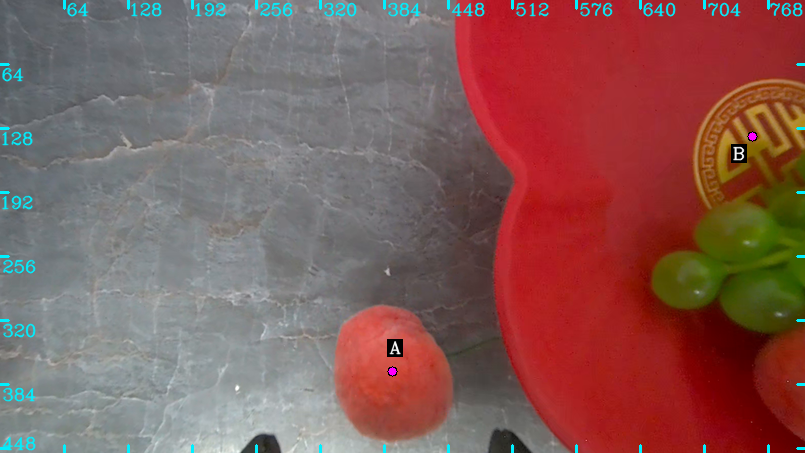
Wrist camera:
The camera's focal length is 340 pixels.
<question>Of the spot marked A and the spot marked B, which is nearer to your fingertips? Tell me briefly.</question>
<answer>My pick is the spot marked A.</answer>
